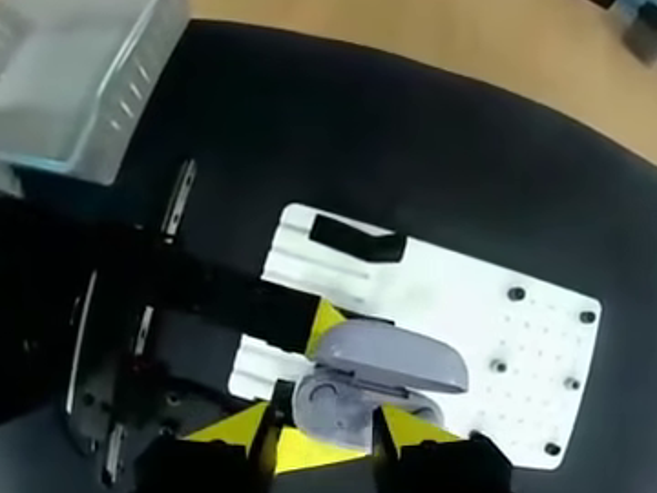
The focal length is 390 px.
Question: Would the open case located at (x=360, y=362) be more than 42 millimetres from the camera in this shot? Yes or no?
Answer: Yes

Question: Report the point-to-point distance between the surface at (x=199, y=223) and the open case located at (x=360, y=362). Use mm. A rough figure will do. Leave out the unit.
Answer: 244

Question: Depth-wise, the surface at (x=411, y=398) or the surface at (x=199, y=223): which comes first?
Answer: surface at (x=411, y=398)

Question: Which one is closer to the lens, the surface at (x=594, y=15) or the surface at (x=176, y=318), in this image?
Answer: surface at (x=176, y=318)

Question: What's the range from the camera to the surface at (x=632, y=183) in mm? A rough figure will do. Leave out the unit.
Answer: 325

Question: how far away is the surface at (x=524, y=17) from the camera in this shot
Use mm. A rough figure will do. Leave out the unit.
Answer: 1310

Question: Need depth of the surface at (x=112, y=167) from the camera. Use mm. A rough figure will do. Leave out the unit.
Answer: 308

Question: Length of the straight line joining the surface at (x=411, y=398) and the surface at (x=176, y=318) in mm? A rough figure will do. Leave out the unit.
Answer: 232

